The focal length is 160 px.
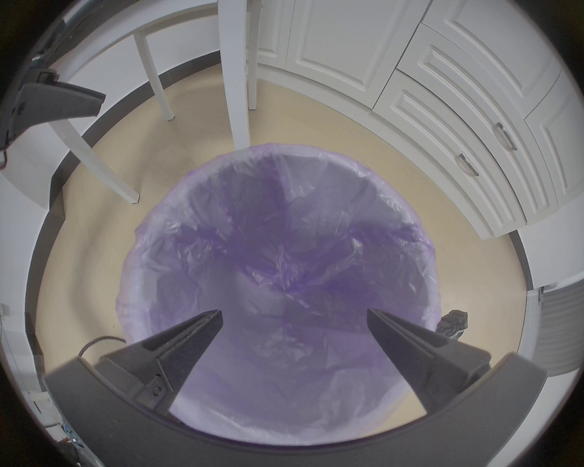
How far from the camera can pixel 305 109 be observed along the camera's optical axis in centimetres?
51.0

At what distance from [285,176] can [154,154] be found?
0.53 metres

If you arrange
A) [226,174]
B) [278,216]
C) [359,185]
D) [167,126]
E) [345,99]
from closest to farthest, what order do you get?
1. [226,174]
2. [359,185]
3. [278,216]
4. [167,126]
5. [345,99]

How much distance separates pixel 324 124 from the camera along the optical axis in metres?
0.49

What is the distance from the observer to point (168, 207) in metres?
0.09

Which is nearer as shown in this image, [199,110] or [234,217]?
[234,217]

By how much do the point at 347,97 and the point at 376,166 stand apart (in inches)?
12.03

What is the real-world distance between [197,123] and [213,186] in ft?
1.79

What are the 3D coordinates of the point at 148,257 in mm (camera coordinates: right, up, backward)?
(-89, -14, -77)

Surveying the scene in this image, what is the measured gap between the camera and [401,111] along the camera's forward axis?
15.08 inches

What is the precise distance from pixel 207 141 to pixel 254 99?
225 mm

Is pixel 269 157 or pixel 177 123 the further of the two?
pixel 177 123

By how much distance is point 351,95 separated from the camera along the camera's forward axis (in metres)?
0.44

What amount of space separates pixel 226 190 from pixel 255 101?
546 mm

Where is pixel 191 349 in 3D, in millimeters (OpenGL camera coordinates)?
(-45, -52, -54)

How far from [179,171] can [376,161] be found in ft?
2.01

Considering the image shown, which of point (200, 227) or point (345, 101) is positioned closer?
point (200, 227)

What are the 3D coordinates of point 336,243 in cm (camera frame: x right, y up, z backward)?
(5.3, -1.1, -18.3)

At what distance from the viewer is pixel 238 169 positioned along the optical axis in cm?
11.0

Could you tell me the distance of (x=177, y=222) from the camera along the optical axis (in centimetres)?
9.1

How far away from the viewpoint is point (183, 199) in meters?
0.09

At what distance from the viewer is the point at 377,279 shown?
156 millimetres

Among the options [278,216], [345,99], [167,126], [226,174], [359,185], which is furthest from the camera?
[345,99]
